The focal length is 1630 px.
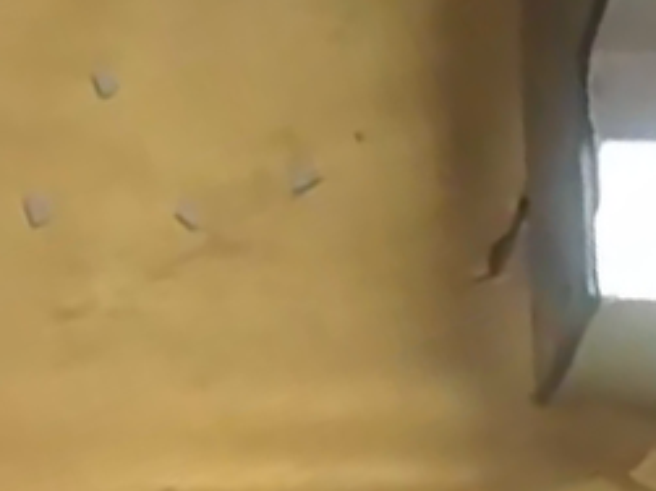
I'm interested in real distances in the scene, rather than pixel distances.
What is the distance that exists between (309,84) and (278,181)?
30 mm

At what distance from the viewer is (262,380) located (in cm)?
39.9

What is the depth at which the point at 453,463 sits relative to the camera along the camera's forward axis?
392 millimetres

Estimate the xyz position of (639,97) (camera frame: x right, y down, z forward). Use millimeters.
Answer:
(66, -31, 345)

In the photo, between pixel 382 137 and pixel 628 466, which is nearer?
pixel 628 466

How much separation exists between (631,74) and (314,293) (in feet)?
0.348

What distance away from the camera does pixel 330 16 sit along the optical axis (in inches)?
17.47

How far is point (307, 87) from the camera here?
1.431 feet

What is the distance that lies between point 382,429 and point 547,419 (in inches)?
1.57

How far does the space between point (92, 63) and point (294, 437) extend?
0.117 meters

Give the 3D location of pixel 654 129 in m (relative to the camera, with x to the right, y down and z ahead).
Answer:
(0.069, -0.025, 0.343)

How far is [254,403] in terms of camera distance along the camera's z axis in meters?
0.397

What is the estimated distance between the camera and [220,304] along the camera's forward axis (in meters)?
0.409

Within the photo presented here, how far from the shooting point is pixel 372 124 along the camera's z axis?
430mm

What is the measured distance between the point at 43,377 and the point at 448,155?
11.8 cm

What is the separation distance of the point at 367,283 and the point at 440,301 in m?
0.019

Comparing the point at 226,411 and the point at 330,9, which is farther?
the point at 330,9

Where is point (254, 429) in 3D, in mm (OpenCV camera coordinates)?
(-18, 44, 394)

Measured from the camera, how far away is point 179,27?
1.453 ft

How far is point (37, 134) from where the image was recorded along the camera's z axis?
1.399ft

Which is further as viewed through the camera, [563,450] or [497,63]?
[497,63]
